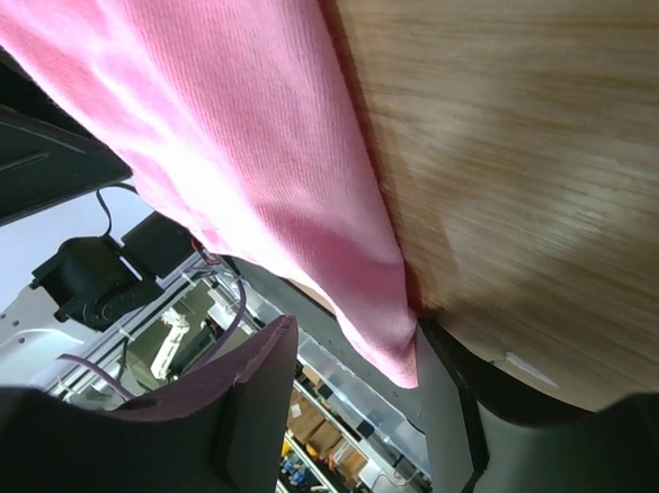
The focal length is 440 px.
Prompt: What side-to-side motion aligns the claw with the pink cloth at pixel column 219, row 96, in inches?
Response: From here, 1.0 in left.

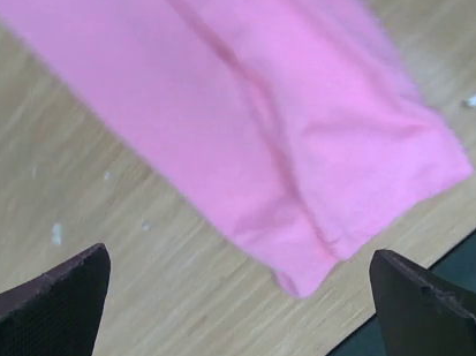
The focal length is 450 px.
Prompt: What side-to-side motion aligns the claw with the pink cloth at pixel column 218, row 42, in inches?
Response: From here, 0.9 in left.

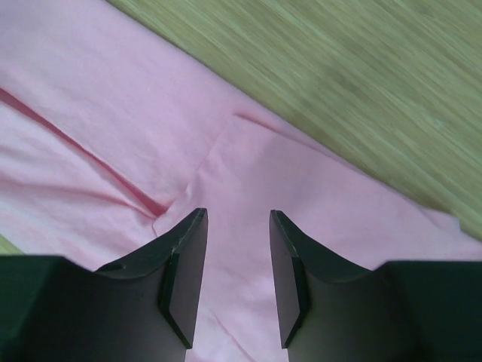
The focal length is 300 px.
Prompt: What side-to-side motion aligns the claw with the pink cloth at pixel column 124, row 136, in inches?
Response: From here, 3.7 in left.

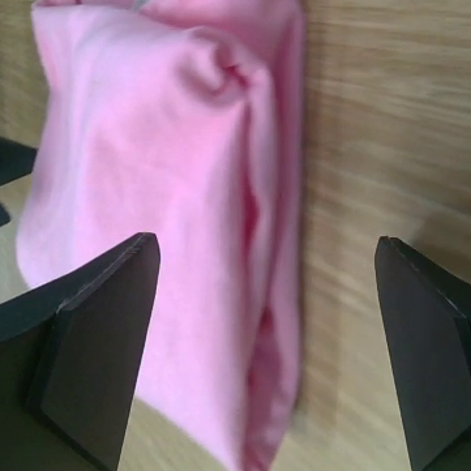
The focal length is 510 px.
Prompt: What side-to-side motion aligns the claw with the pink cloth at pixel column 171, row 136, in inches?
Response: From here, 1.3 in left.

